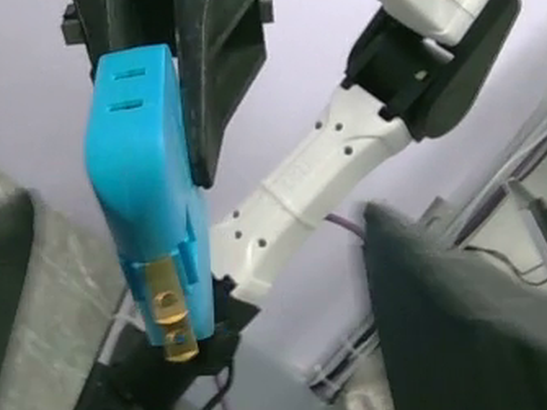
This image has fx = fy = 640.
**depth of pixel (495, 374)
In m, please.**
0.082

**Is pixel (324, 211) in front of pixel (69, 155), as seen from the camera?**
yes

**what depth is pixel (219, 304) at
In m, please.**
0.519

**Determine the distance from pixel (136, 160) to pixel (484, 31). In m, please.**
0.406

